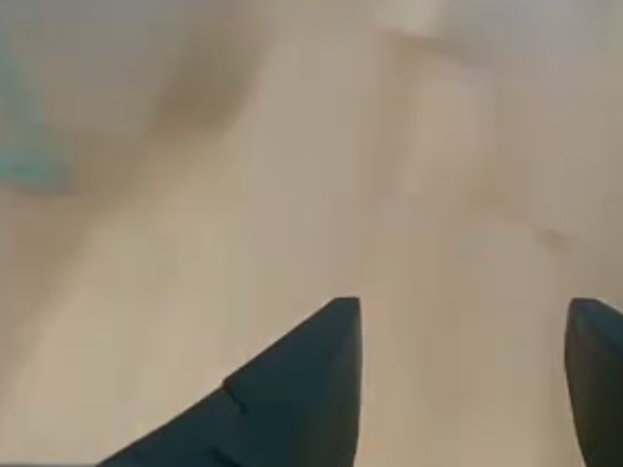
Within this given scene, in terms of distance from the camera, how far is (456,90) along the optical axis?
41.3 cm

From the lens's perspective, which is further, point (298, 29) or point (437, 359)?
point (298, 29)

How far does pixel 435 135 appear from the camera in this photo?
0.395m

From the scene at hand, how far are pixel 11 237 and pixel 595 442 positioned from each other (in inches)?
12.73

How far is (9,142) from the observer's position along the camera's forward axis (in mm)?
382

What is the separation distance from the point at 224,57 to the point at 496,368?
234 mm

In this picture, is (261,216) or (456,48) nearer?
(261,216)

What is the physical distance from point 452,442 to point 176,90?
0.787 feet

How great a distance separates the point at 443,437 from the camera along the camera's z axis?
316 mm

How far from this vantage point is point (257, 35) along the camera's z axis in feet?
1.396

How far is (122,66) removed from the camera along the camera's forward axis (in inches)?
16.12

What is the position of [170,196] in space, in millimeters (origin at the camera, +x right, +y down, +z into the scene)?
(-71, -19, 371)

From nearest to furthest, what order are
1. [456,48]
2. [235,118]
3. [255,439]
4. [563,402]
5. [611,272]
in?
[255,439], [563,402], [611,272], [235,118], [456,48]

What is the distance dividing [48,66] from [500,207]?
0.262 meters

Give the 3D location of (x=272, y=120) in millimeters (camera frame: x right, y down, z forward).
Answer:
(-21, -63, 397)

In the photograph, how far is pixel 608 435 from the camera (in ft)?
0.280

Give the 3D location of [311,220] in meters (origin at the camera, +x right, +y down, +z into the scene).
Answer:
(0.001, -0.007, 0.367)

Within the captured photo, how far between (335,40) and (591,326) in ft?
1.182

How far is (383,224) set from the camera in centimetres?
36.7

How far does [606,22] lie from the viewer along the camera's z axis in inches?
17.54

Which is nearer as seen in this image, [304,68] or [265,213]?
[265,213]

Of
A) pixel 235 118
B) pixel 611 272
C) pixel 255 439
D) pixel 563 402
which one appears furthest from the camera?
pixel 235 118

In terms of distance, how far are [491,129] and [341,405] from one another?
0.339 metres
